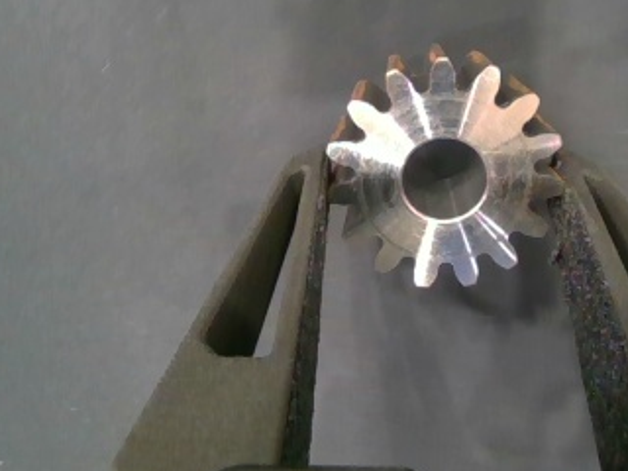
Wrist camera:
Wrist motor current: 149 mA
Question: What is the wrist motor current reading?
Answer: 149 mA

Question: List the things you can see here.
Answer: Metal gear, two gripper fingers, grey surface

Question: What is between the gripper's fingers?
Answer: A shiny metal gear

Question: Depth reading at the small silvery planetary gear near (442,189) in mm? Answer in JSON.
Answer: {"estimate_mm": 125}

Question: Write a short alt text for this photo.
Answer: A silvery toothed gear with a round central hole sits between two gripper fingers above a grey surface.

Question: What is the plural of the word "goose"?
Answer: The plural of "goose" is "geese".

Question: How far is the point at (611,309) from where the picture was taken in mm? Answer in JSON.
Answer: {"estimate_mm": 85}

